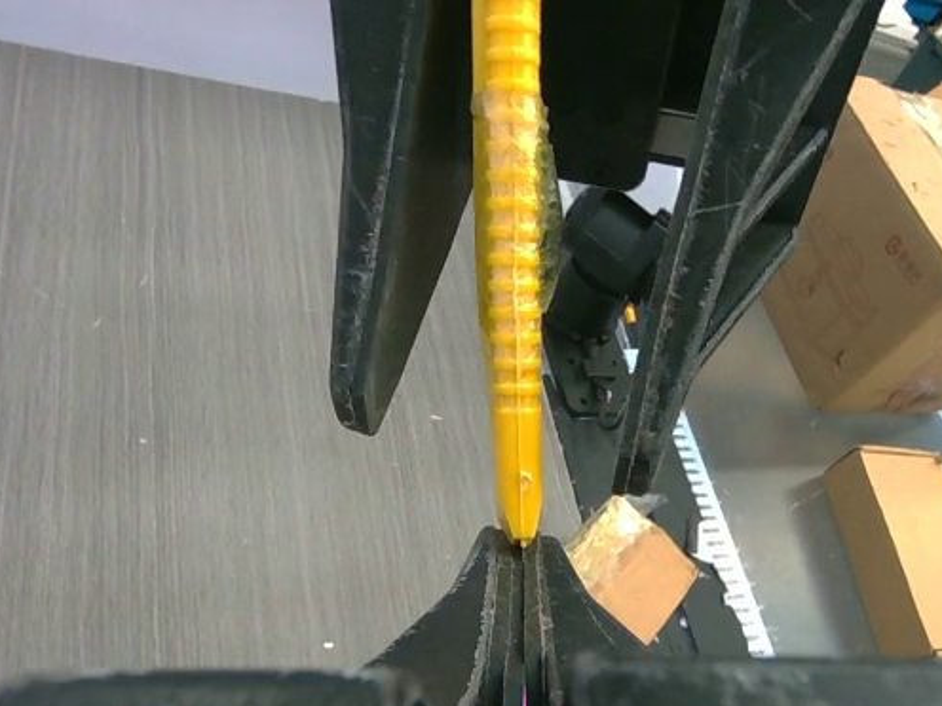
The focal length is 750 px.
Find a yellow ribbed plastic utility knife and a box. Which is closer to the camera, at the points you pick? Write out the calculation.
Yellow ribbed plastic utility knife: pixel (508, 105), depth ≈ 10.8 cm
Box: pixel (929, 593), depth ≈ 57.0 cm
Comparison: 10.8 < 57.0
Closer: yellow ribbed plastic utility knife
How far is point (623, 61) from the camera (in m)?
0.145
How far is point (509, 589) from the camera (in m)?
0.111
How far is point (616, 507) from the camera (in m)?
0.472
